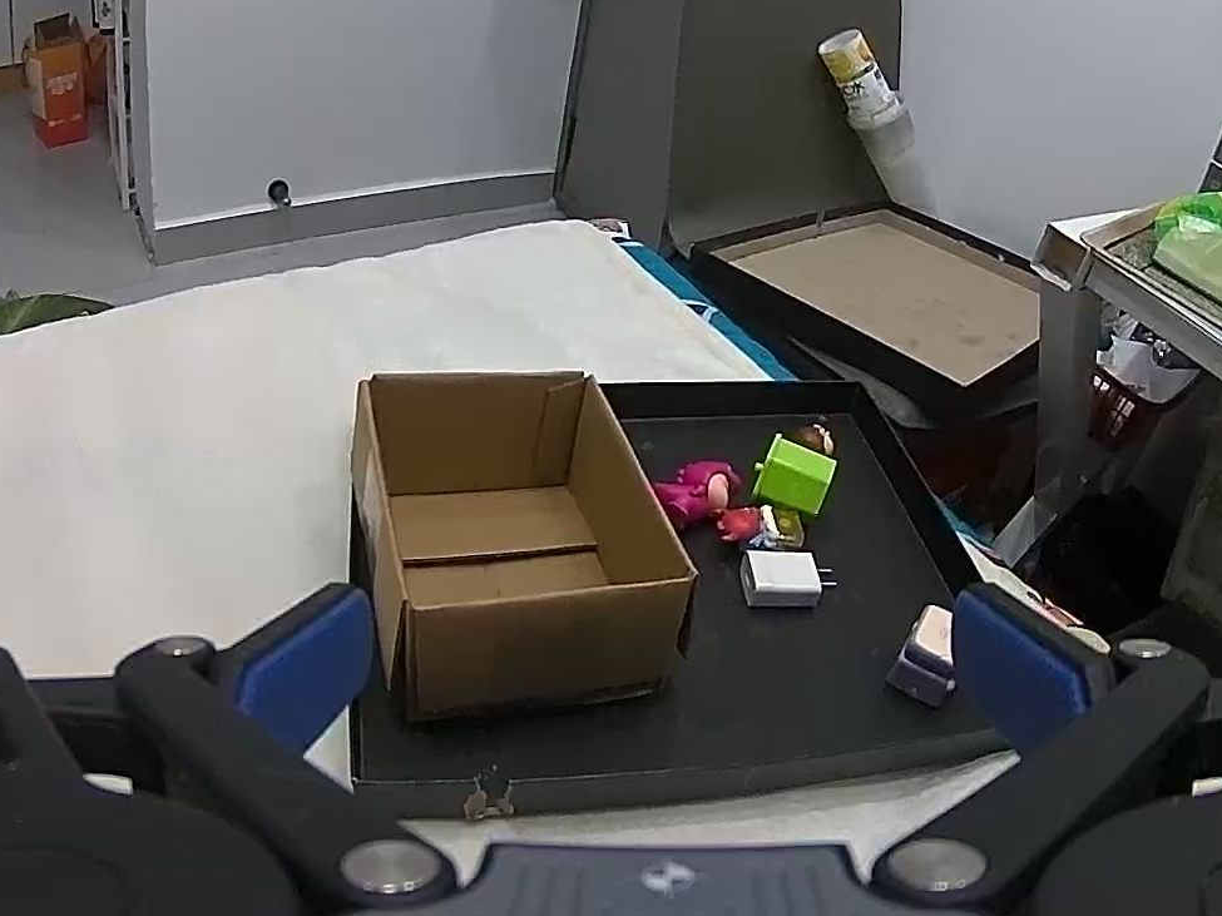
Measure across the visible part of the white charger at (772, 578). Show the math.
Physical size ≈ 5.4 cm
Endpoints: (739, 578), (821, 580)
Apparent size = √((821 − 739)² + (580 − 578)²) = 82 px
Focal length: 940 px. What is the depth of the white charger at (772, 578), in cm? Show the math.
Depth = focal length × physical size ÷ apparent size = 940 × 5.4 ÷ 82 = 61.9 cm
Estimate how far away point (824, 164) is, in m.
1.234
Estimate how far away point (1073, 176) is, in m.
1.109
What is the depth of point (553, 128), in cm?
205.1
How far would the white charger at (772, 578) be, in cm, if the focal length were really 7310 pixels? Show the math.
Depth = focal length × physical size ÷ apparent size = 7310 × 5.4 ÷ 82 = 481.4 cm
